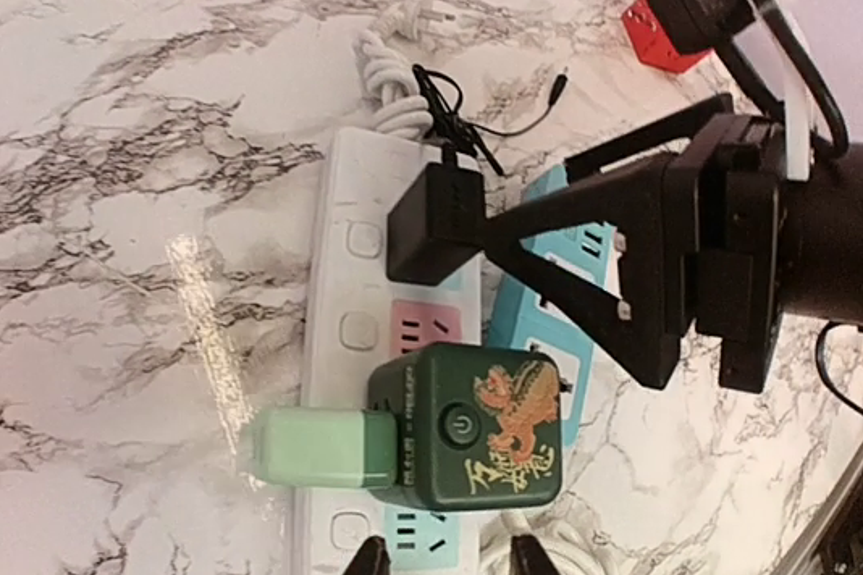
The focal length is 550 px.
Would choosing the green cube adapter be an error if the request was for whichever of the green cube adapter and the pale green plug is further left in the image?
yes
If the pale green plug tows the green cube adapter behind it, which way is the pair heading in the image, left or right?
left
